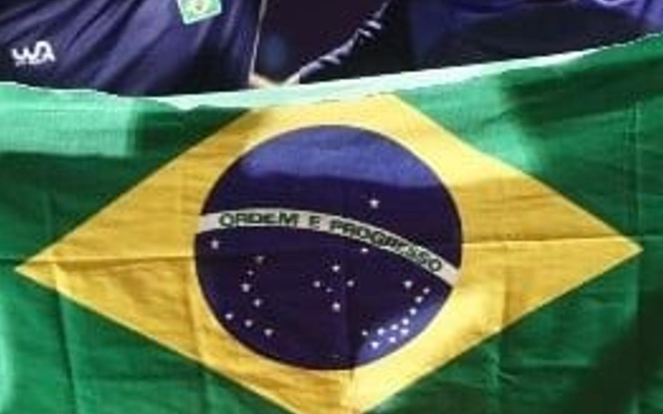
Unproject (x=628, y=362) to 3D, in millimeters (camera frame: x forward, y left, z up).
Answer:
(5445, -472, -247)

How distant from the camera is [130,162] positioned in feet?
18.4

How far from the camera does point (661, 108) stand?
5.42 meters

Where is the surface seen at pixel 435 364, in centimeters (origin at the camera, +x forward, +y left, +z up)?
(552, -17, -25)

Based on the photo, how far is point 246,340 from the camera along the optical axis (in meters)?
5.62

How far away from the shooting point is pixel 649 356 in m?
5.43

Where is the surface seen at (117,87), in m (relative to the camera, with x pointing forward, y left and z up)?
(5.70, 0.36, 0.20)

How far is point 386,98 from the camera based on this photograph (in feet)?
18.0

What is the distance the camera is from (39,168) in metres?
5.67

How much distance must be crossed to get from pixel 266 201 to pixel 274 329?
0.21m

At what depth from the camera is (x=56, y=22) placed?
18.7 feet

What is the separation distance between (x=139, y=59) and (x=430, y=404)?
76 centimetres

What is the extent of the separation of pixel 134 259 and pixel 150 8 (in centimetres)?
42

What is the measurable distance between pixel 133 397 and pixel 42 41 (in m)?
0.61

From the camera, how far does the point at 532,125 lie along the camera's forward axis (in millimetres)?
5457

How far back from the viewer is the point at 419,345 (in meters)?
5.53

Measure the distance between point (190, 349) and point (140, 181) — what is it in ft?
0.95

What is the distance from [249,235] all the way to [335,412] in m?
0.32
